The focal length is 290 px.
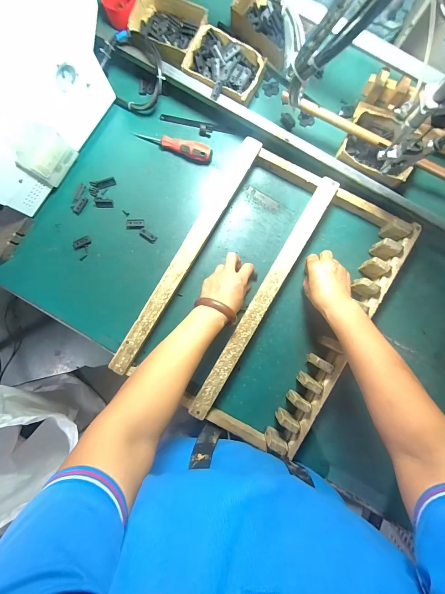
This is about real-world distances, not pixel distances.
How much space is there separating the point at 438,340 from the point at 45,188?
823 millimetres

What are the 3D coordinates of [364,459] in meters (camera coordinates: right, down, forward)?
(0.279, 0.320, 0.565)

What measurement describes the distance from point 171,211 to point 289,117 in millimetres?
307

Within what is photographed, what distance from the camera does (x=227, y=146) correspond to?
0.587 meters

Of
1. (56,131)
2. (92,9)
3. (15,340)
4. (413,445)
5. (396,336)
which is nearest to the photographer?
(413,445)

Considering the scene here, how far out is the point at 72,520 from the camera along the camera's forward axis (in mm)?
205

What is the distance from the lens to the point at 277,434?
0.539m

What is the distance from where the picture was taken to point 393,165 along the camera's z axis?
449 mm

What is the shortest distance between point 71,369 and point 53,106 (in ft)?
4.121

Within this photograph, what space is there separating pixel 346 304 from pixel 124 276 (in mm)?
422

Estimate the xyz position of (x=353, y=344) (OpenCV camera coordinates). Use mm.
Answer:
(186, 68, 410)

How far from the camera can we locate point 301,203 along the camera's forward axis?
58.5cm

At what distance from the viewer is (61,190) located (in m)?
0.590

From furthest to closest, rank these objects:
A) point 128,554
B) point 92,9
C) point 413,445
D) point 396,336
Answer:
point 396,336 > point 92,9 > point 413,445 > point 128,554

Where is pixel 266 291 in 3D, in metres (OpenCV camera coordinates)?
(0.082, -0.010, 0.527)

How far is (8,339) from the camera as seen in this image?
147.5 centimetres

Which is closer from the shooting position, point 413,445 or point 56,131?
point 413,445

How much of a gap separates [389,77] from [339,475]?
2.551 feet

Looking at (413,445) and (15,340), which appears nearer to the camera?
(413,445)

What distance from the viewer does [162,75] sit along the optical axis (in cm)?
54.1

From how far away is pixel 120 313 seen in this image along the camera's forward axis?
1.917 ft

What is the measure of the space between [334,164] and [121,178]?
427 millimetres

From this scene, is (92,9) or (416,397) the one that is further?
(92,9)
